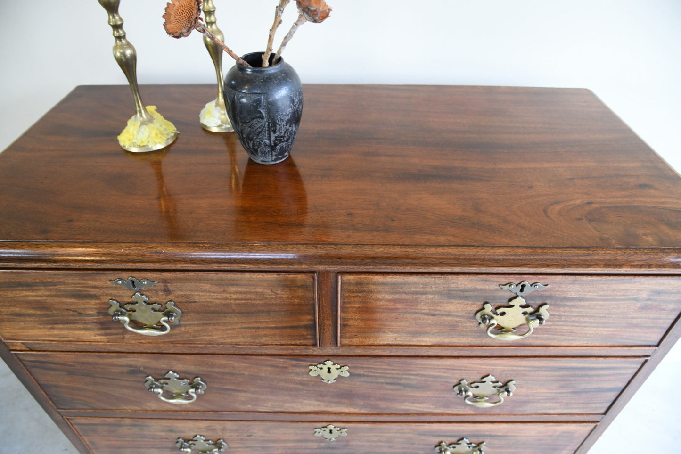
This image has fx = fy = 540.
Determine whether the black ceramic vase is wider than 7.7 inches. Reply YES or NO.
NO
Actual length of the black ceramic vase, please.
7.1 inches
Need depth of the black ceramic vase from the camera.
33.8 inches
